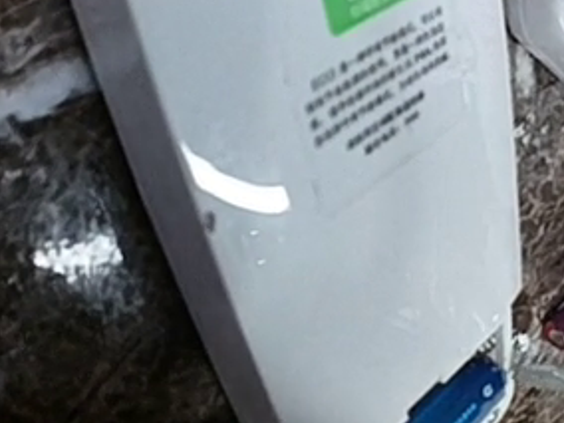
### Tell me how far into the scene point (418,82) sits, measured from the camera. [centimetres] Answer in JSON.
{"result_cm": 8.0}

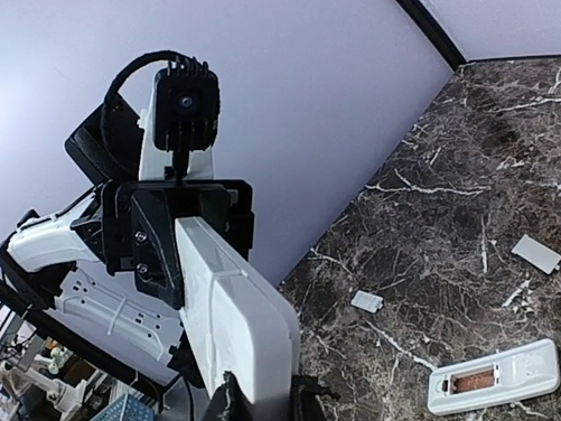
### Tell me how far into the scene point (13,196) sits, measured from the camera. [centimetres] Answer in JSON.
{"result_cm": 61.1}

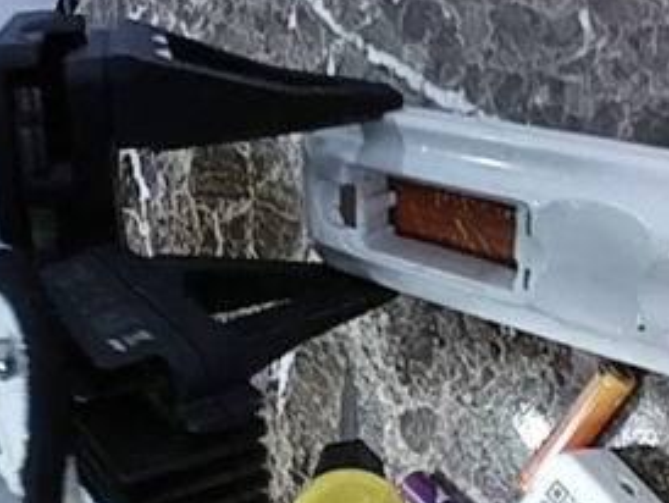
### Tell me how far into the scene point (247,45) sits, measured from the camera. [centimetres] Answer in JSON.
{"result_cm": 39.2}

